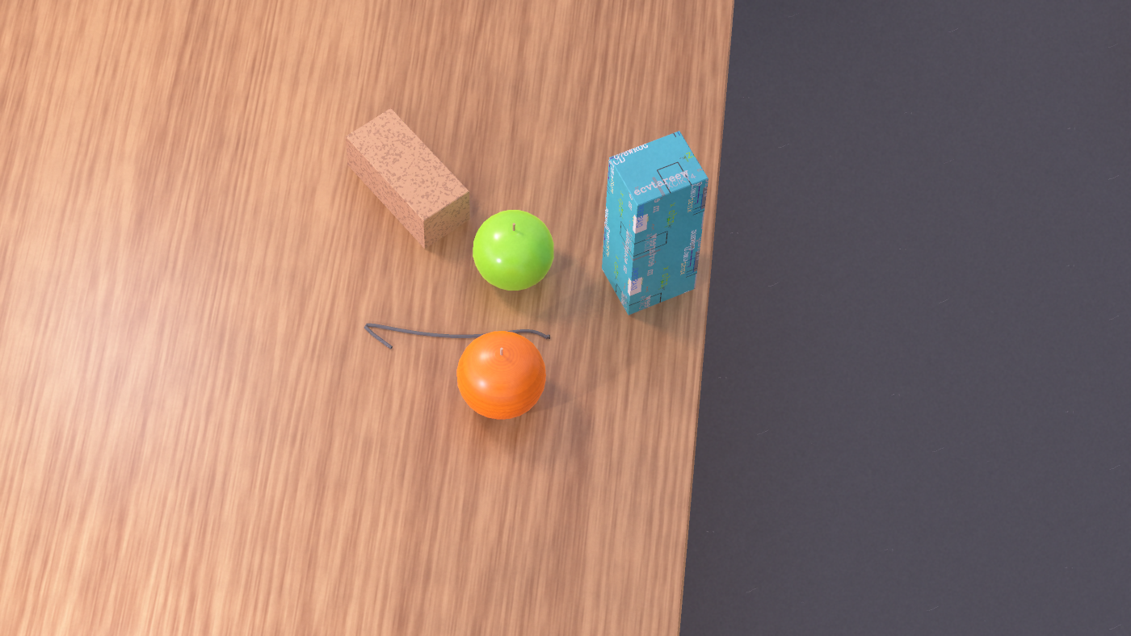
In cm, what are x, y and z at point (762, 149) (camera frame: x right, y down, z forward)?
(25.7, -22.0, 362.6)

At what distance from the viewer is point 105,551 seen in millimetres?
2550

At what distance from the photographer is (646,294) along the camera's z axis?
267.7 centimetres

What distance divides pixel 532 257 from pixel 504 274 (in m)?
0.03

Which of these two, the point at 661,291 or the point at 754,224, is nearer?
the point at 661,291

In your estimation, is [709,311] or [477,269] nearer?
[477,269]

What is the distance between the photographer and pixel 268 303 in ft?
8.84

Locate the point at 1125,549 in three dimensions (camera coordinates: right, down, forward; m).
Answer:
(0.674, 0.279, 3.335)

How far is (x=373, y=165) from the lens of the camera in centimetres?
271.8

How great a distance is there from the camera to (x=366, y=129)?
8.990 feet

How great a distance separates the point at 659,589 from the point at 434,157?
1.624 ft

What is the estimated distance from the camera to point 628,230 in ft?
8.48

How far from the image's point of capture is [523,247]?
265.2cm

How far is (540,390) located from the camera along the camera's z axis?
2.60 m

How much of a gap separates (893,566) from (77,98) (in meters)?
1.14

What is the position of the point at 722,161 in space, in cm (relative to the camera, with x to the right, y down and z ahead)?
(20.5, -20.5, 361.5)

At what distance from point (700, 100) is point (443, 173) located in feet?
0.96

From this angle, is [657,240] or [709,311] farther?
[709,311]

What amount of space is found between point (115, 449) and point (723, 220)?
1.17 m

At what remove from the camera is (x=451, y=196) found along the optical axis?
8.862 feet

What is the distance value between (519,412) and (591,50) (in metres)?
0.46
